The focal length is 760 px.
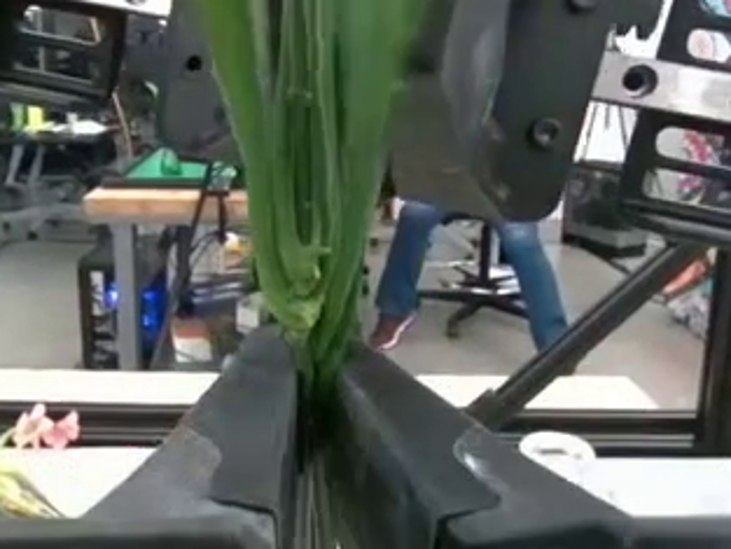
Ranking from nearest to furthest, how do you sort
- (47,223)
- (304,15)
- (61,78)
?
(304,15), (61,78), (47,223)

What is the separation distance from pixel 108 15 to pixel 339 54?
0.318 feet

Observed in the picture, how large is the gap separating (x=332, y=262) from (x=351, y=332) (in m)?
0.011

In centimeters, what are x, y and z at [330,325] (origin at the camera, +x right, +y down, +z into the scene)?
(-0.5, 0.6, 9.3)

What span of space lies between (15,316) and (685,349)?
2940 mm

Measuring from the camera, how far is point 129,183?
2101mm

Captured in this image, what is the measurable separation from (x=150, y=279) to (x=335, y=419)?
230.7 cm

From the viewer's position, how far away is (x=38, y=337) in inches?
121.01

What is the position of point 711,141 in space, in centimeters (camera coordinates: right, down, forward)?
(7.1, -2.8, 16.9)

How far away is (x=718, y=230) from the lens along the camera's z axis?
162 mm

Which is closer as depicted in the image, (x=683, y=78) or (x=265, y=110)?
(x=265, y=110)

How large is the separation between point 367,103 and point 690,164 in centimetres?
10.5

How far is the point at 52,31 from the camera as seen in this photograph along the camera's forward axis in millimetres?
160

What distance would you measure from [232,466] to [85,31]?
12.9 cm

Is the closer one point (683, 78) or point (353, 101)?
point (353, 101)

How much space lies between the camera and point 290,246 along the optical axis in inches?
3.55

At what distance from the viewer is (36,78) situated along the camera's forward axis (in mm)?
160

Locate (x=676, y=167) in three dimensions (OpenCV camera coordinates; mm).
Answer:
(63, -23, 168)

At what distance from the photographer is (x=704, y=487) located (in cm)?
66.6

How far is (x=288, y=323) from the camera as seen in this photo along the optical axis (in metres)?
0.093

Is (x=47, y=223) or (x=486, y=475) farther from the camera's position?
(x=47, y=223)

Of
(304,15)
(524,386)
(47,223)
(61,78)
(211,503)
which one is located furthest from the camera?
(47,223)

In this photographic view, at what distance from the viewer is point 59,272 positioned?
153.25 inches
